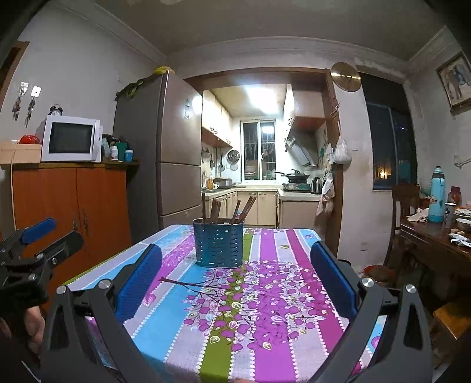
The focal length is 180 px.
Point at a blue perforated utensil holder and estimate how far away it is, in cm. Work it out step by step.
Pixel: (218, 245)
Opposite edges: (195, 243), (242, 243)
Size in the image = 242 - 195 = 47 px
Real size ≈ 14.1 cm
Depth = focal length × real size / size in the image = 180 × 14.1 / 47 = 54.0 cm
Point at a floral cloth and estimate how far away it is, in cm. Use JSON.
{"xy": [274, 298], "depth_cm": 36.1}
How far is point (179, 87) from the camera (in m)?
1.175
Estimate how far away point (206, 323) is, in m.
0.280
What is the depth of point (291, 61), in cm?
144.4
